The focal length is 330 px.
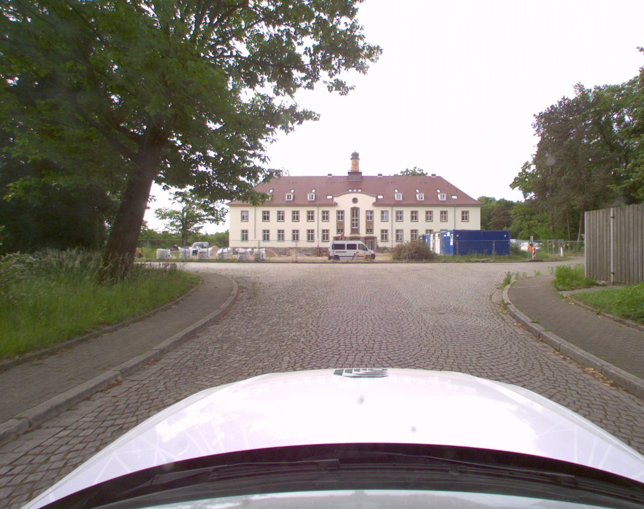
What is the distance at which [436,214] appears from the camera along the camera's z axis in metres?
62.9

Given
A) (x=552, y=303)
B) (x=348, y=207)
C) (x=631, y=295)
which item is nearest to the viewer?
(x=631, y=295)

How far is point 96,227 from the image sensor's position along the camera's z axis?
569 inches

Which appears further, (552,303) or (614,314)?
(552,303)

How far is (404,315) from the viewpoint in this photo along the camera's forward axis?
694 centimetres

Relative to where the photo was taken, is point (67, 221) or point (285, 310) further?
point (67, 221)

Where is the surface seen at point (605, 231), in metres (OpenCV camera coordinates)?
(9.67, -0.76, 10.16)

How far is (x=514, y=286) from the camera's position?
11.0 meters

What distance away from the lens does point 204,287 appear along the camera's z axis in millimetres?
12089

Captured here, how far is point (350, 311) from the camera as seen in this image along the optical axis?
293 inches

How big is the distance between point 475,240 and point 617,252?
2400 centimetres

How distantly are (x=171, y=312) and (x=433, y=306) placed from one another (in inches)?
240

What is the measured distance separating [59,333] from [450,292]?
9616 mm

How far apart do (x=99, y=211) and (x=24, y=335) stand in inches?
432

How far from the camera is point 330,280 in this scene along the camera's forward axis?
14.3 meters

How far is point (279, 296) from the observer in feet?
33.7

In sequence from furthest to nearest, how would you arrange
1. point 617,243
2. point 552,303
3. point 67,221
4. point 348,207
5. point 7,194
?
point 348,207 > point 67,221 > point 7,194 > point 617,243 > point 552,303

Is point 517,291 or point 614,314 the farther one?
point 517,291

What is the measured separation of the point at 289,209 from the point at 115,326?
6046cm

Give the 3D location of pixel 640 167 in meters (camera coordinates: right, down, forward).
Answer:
(20.20, -5.40, 18.52)

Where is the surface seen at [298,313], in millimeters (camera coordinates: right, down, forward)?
(-472, 1309, 7575)

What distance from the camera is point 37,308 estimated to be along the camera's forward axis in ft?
19.8

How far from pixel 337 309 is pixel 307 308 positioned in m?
0.86
